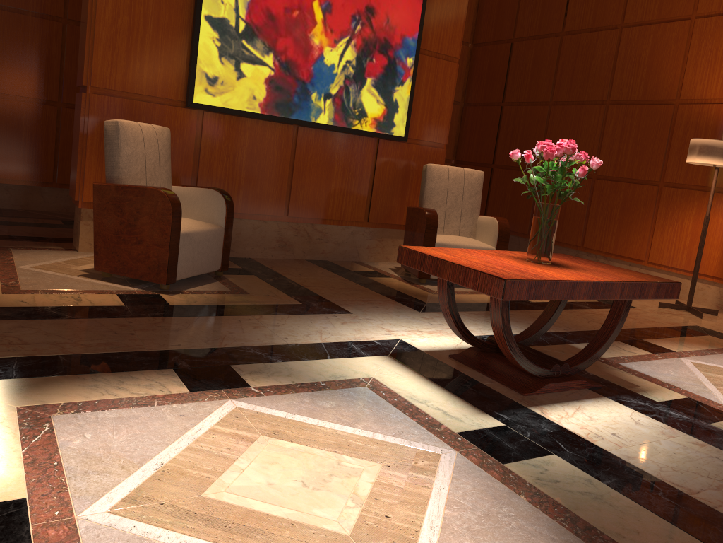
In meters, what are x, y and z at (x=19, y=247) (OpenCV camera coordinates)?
(-2.39, 0.01, 4.38)

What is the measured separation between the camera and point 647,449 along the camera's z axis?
2303 mm

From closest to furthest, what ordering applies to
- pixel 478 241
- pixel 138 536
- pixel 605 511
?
pixel 138 536
pixel 605 511
pixel 478 241

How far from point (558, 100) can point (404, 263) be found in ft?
17.0

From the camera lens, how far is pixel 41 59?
6.02 meters

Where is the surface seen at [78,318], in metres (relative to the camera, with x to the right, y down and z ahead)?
(-1.34, 0.34, 2.96)

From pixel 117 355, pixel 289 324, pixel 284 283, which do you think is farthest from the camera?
pixel 284 283

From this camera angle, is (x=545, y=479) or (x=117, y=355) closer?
(x=545, y=479)

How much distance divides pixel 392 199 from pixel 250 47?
186 centimetres

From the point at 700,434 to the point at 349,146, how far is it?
3.64m

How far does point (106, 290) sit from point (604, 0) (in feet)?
19.7

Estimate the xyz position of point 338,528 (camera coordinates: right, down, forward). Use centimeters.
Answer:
(-6, 70, 156)

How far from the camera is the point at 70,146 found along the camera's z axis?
20.6 ft

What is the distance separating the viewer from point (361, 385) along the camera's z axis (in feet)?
8.43

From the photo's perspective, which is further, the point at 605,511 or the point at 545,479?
the point at 545,479

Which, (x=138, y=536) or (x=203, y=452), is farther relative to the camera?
(x=203, y=452)

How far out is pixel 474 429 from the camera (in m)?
2.28

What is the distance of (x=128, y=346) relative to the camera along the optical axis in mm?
2675

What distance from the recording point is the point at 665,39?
6.20 metres

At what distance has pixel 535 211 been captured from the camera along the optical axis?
2.98m

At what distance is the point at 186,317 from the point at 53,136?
395 cm

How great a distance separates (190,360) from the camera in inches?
102

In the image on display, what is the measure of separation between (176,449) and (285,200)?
3533 mm
